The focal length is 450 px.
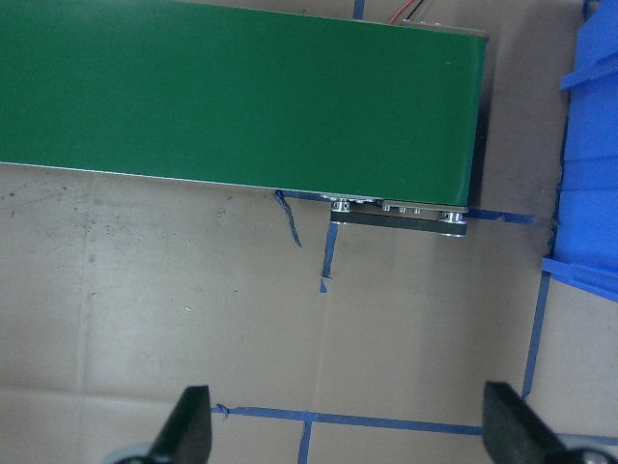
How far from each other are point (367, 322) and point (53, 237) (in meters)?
0.338

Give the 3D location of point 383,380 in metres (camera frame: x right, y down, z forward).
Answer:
(0.079, 0.161, 0.488)

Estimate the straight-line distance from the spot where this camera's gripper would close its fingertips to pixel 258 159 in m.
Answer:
0.270

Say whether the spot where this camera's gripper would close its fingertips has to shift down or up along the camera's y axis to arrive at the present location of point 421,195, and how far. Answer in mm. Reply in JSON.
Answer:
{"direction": "up", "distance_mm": 90}

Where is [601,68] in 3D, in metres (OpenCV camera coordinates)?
(0.263, -0.148, 0.404)

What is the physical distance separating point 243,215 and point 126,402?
0.776 ft

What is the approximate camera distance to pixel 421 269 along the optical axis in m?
0.480

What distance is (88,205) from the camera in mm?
460

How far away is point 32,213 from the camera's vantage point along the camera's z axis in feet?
1.502

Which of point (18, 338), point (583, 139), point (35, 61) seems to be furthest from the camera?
point (18, 338)

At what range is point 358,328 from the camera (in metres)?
0.483

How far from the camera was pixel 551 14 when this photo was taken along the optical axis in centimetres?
46.4

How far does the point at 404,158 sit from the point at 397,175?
1.7 cm

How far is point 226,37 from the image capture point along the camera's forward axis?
0.386 m

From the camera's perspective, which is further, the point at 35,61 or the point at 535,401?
the point at 535,401

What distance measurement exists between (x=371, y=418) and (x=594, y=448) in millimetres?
259

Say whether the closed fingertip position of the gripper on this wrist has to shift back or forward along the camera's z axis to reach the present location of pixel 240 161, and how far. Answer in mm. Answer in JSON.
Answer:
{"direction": "forward", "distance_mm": 233}

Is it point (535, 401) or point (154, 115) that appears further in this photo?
point (535, 401)

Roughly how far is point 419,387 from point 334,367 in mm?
96

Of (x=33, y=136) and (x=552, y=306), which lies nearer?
(x=33, y=136)

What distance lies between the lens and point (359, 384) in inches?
19.19

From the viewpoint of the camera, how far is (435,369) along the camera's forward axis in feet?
1.607

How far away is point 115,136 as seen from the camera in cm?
38.8

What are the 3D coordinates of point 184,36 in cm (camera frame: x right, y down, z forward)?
(-10.8, -16.8, 38.5)

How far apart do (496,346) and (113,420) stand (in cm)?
42.2

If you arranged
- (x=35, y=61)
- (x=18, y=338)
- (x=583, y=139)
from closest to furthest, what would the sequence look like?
(x=35, y=61), (x=583, y=139), (x=18, y=338)

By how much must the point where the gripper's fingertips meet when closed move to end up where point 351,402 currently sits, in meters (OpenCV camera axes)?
(0.033, 0.128, 0.329)
